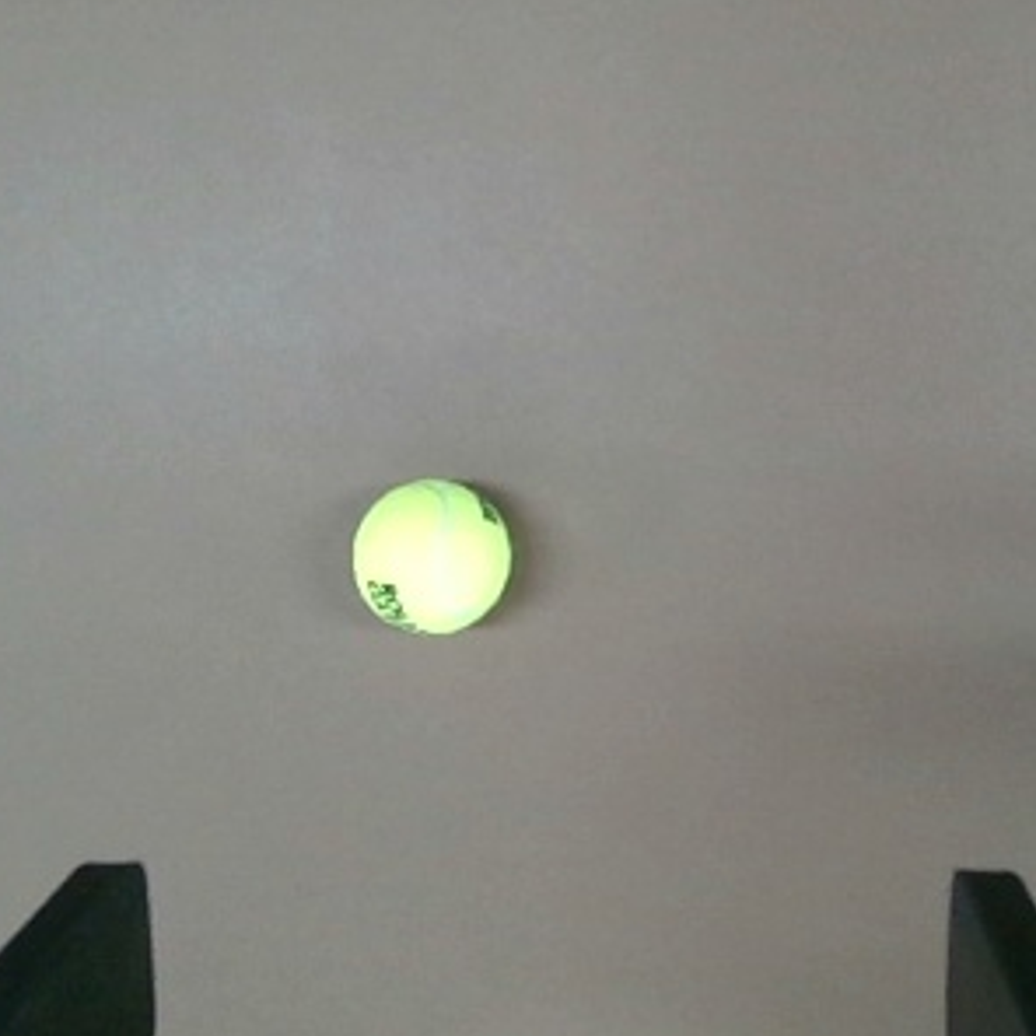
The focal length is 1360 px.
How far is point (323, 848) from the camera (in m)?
0.648
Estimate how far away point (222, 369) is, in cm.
63.7
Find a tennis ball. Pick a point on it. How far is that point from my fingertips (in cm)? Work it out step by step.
Where the fingertips would meet: pixel (548, 947), depth ≈ 16.4 cm
Tennis ball: pixel (432, 558), depth ≈ 57.8 cm
Forward = object depth − fingertip depth = 57.8 − 16.4 = 41.4 cm
Right of the fingertips ≈ -7.5 cm
Down from the fingertips ≈ -1.0 cm
Total distance = √(forward² + right² + down²) = √(41.4² + (-7.5)² + (-1.0)²) = 42.1 cm
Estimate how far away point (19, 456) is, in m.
0.644
